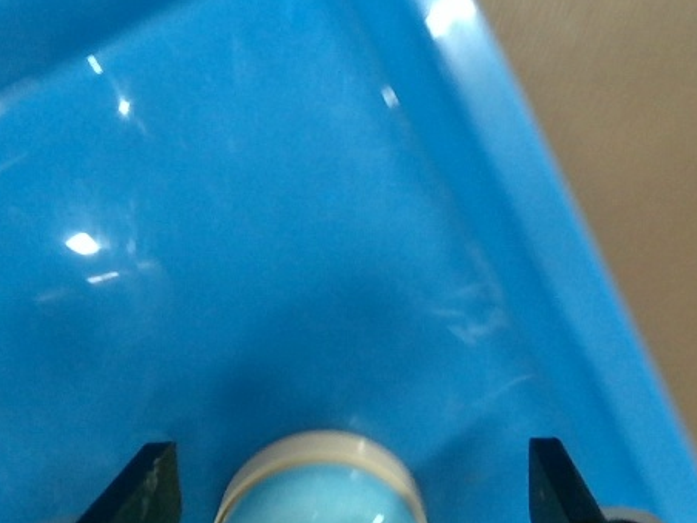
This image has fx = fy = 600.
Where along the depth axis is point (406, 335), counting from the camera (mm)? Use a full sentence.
Point (406, 335) lies at roughly 179 mm from the camera.
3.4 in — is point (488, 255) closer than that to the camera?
No.
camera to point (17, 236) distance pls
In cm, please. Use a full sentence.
Point (17, 236) sits 17.5 cm from the camera.
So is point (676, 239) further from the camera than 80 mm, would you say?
Yes.
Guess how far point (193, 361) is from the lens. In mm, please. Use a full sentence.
The distance from the camera to point (193, 361) is 181 mm.
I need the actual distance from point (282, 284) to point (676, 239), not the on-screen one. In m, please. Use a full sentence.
Point (282, 284) and point (676, 239) are 0.121 m apart.
